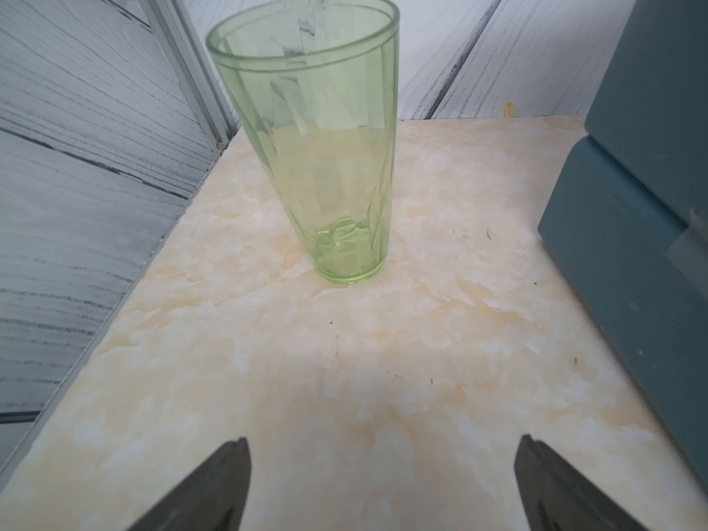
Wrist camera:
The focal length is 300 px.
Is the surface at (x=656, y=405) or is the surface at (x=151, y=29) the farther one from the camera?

the surface at (x=151, y=29)

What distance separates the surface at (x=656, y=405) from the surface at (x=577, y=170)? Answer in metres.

0.126 metres

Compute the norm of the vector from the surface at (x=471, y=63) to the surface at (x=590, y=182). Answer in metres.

0.221 metres

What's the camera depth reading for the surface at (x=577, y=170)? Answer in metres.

0.172 metres

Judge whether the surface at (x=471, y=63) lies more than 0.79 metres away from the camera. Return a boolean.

false

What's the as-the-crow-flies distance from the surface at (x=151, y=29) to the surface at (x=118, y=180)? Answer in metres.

0.154 metres

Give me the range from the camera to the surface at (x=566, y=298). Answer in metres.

0.187 metres

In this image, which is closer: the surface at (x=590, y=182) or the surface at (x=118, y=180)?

the surface at (x=590, y=182)

